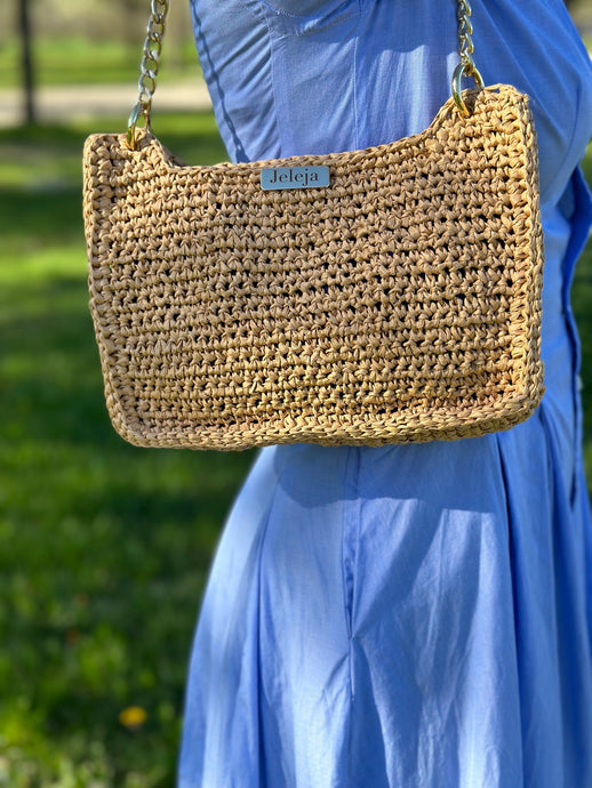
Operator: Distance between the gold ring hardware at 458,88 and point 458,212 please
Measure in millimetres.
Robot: 74
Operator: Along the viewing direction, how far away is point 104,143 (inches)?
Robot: 40.5
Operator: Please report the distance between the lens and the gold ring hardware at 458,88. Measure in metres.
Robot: 0.935
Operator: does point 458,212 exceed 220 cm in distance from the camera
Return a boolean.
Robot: False
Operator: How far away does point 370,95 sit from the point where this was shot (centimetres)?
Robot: 97.6
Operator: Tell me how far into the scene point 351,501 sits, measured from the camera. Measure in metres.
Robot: 1.044
